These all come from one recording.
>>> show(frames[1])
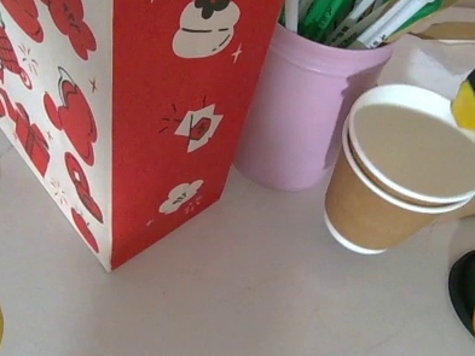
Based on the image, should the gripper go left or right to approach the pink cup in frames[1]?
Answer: Right
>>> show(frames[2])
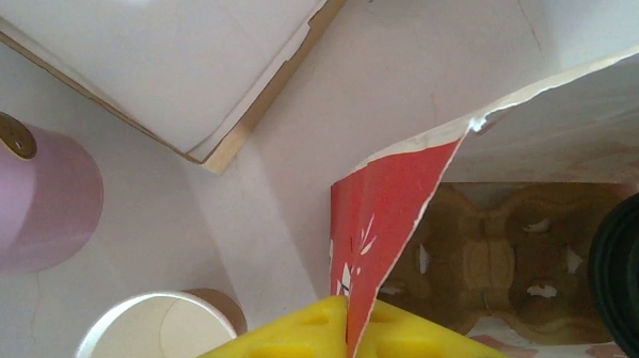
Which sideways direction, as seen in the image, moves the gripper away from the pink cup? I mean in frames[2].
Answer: Right
